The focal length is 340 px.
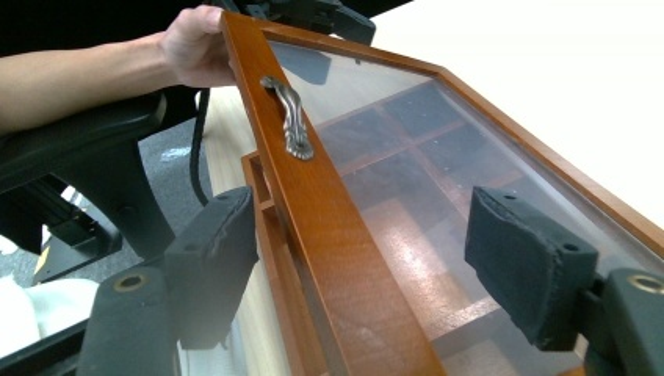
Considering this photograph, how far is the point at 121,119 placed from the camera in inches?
14.39

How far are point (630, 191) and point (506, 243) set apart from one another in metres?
0.249

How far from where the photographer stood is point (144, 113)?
0.373 metres

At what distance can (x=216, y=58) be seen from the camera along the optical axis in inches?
13.51

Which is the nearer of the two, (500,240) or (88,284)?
(500,240)

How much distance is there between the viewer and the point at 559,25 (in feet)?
1.358

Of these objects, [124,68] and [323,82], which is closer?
[323,82]

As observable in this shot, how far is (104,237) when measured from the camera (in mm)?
1354

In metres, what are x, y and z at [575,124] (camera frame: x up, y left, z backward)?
(0.057, -0.221, -0.306)

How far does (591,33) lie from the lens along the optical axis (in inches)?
15.36

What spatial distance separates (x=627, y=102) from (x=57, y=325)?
55.1cm

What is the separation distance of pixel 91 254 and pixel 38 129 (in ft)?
3.738

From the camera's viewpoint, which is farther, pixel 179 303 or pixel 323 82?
pixel 323 82

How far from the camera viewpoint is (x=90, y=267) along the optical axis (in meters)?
1.306

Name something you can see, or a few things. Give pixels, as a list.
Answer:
- metal handle (288, 118)

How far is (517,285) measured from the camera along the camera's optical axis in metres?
0.079

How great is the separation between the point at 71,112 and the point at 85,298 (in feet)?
0.678

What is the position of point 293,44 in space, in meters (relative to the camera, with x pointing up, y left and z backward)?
(0.101, 0.027, -0.240)
